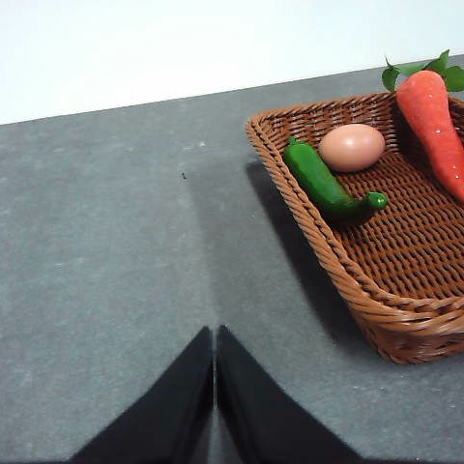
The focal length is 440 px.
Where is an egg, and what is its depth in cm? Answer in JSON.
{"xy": [350, 147], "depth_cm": 41.0}
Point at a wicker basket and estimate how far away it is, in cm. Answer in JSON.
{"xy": [423, 275], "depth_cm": 30.1}
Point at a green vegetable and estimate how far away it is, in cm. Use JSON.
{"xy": [339, 208], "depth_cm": 33.7}
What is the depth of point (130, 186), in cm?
49.5
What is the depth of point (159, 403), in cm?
8.2
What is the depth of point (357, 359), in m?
0.263
